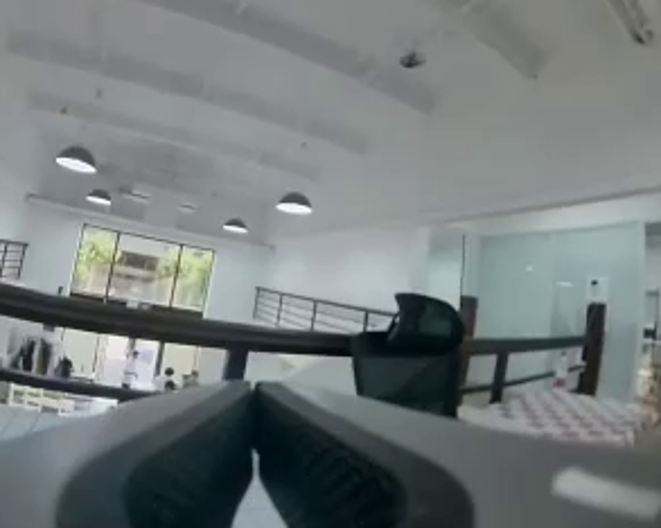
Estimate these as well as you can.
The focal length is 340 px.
Question: What's the depth to the spot at pixel (111, 16)? Answer in metres. No need to be exact. Just the number.
Answer: 2.4

Question: What distance separates the spot at pixel (330, 25) from the camera? Answer in metres. No need to be exact. Just the number.
Answer: 2.9

Question: What depth does the camera see the spot at pixel (219, 188) at? Answer in metres. No need to be exact. Just the number.
Answer: 6.0

Question: Which one is farther, camera-wise: the spot at pixel (138, 199) or the spot at pixel (549, 111)?
Answer: spot at pixel (138, 199)

Question: Please tell me the depth of the spot at pixel (520, 152) as seen from the camera. Answer in metres. No need to be exact. Just the number.
Answer: 3.4

Question: How far does the camera sit from the spot at pixel (147, 267)? Answer in metres. No need to be exact. Just the number.
Answer: 5.7

